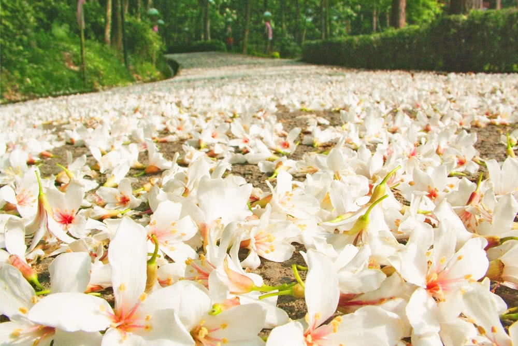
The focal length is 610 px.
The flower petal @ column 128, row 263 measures 0.01 metres across.
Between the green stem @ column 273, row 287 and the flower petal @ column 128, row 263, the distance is 0.04 metres.
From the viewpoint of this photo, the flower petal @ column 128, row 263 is 0.17 metres away.
